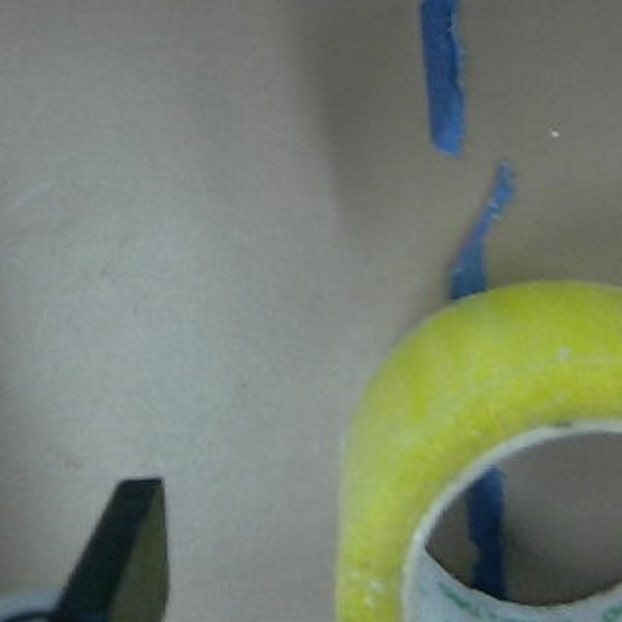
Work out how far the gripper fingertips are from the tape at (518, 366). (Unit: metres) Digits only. 0.044
